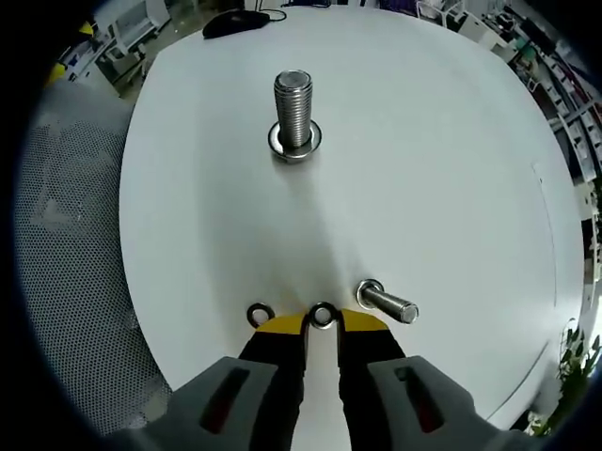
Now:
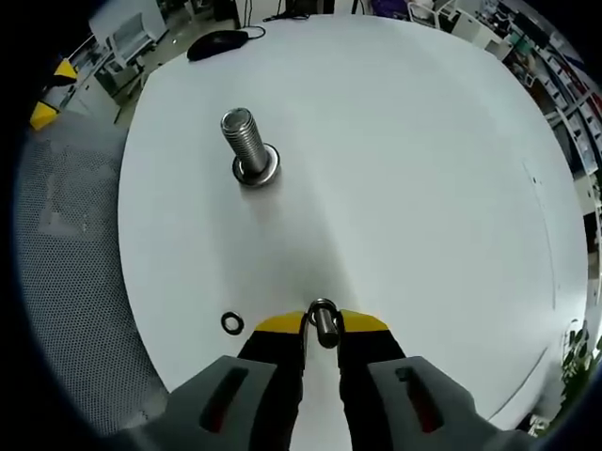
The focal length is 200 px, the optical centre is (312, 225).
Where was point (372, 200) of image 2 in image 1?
[409, 184]
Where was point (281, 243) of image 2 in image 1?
[320, 224]
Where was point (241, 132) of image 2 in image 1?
[295, 94]
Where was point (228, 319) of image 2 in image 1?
[254, 312]
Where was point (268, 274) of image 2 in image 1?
[305, 258]
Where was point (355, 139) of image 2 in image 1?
[388, 124]
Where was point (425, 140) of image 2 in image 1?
[449, 132]
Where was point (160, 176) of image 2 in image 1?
[172, 150]
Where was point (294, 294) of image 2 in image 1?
[334, 280]
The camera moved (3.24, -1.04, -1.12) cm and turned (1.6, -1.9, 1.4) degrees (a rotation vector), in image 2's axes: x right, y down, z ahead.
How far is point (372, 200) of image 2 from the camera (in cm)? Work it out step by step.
Same point in image 1: (409, 184)
Lens distortion: too large to triangulate
Estimated depth ≈ 15.2 cm
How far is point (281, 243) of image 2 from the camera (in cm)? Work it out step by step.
Same point in image 1: (320, 224)
Lens distortion: small
With the camera's turn undone = (320, 224) rotated by (-1.6, 1.9, -1.4) degrees = (327, 229)
Shift in x = 327 - 281 = 46 px
Pixels from centre = 327 - 312 = 15 px
Depth = (focal length × move right - pixels from centre × move ahead) / shift = (200 × 3.24 - 15 × (-1.12)) / 46 = (648 - (-16.8)) / 46 = 664.8 / 46 = 14.5 cm
